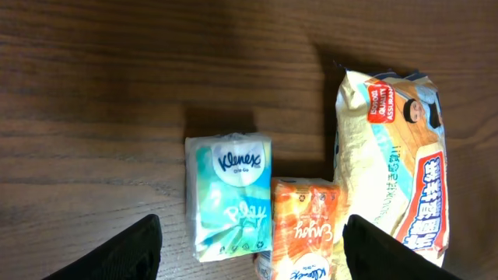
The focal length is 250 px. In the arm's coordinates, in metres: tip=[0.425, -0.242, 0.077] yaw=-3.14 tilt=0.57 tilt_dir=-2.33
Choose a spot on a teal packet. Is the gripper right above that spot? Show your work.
Teal packet: pixel (229, 159)
Where the gripper would land: (211, 195)
Offset right in the image ~ 0.010 m
Offset up in the image ~ 0.021 m
Image right, in the arm's axes = (cos(yaw), sin(yaw)) = (cos(-3.14), sin(-3.14)) = (-1.000, -0.002)
Image up, in the arm's axes = (-sin(yaw), cos(yaw)) = (0.002, -1.000)
Move = offset right * image right + offset up * image up = 0.010 * (-1.000, -0.002) + 0.021 * (0.002, -1.000) = (-0.010, -0.021) m
New position = tip + move = (0.425, -0.242) + (-0.010, -0.021) = (0.415, -0.263) m
Distance to move = sqrt((-0.010)**2 + (-0.021)**2) = 0.023 m
Lined up (within 0.02 m)? 0.023 >= 0.02, so no
